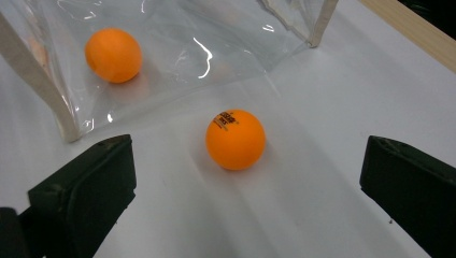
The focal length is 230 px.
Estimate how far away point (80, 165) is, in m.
0.064
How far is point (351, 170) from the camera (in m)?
0.174
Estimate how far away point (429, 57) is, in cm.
24.7
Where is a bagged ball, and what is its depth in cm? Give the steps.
Position in the image: (113, 54)
Endpoints: (96, 73), (132, 37)
Apparent size = √((132 − 96)² + (73 − 37)²) = 51 px
Physical size ≈ 3.9 cm
Distance = focal length × physical size ÷ apparent size = 230 × 3.9 ÷ 51 = 17.6 cm
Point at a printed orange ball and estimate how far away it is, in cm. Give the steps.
Position in the image: (234, 140)
Endpoints: (205, 140), (266, 140)
Apparent size = 266 − 205 = 61 px
Physical size ≈ 3.8 cm
Distance = focal length × physical size ÷ apparent size = 230 × 3.8 ÷ 61 = 14.3 cm
